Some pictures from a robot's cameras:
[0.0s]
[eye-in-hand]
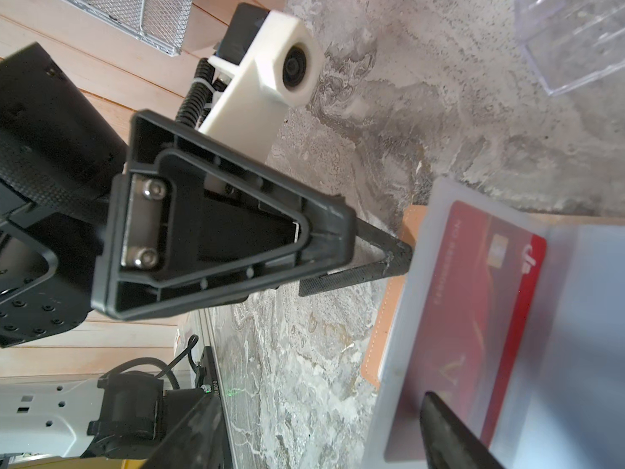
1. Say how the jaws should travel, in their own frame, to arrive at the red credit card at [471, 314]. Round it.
right by 5 centimeters, up by 2 centimeters, forward by 2 centimeters
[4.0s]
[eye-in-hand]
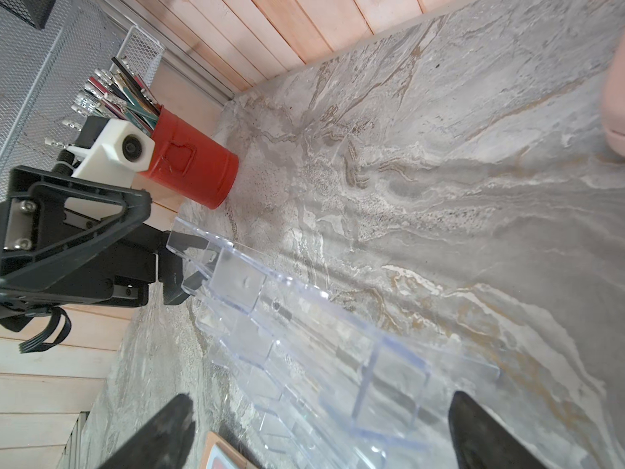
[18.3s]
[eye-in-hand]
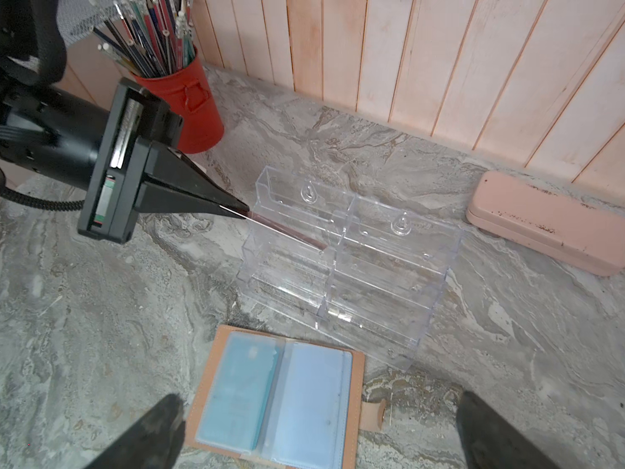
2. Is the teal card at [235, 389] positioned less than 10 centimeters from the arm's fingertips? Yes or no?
no
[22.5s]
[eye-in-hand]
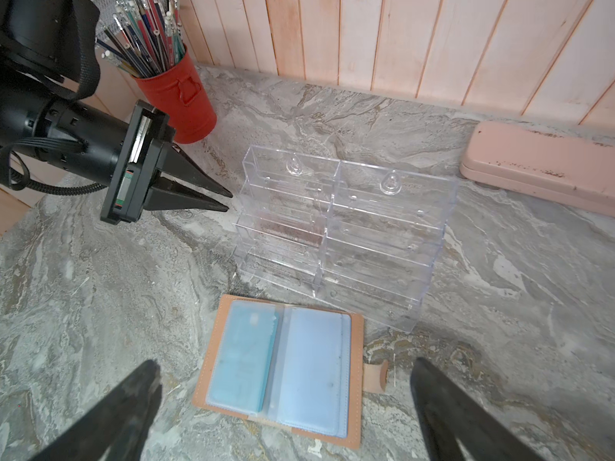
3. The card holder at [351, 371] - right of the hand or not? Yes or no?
yes
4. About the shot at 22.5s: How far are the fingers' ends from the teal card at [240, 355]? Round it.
19 centimeters
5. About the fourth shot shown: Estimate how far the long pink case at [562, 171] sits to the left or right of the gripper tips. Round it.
right by 29 centimeters
